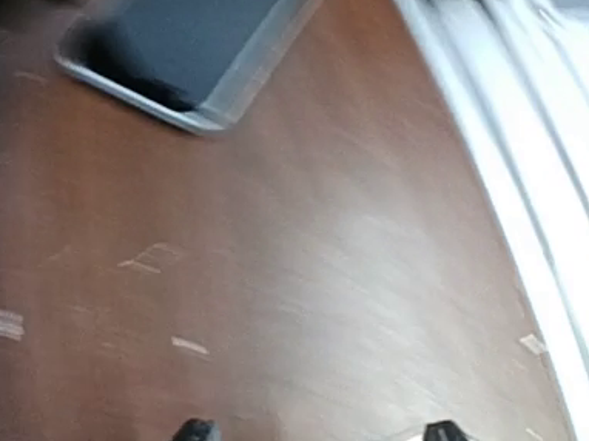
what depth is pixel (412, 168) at Approx. 19cm
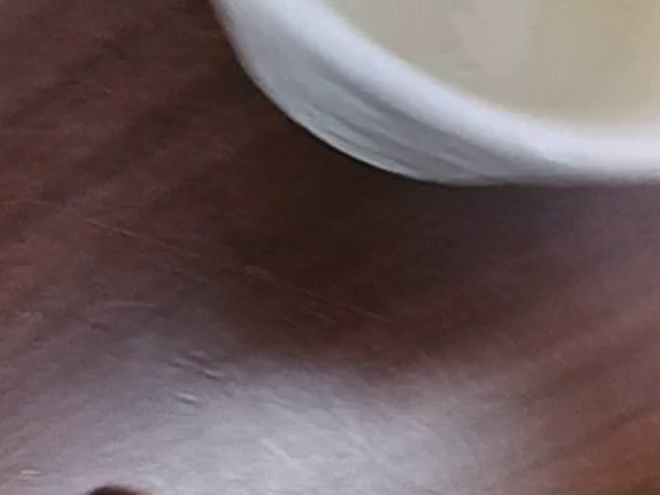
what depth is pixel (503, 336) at Approx. 15cm
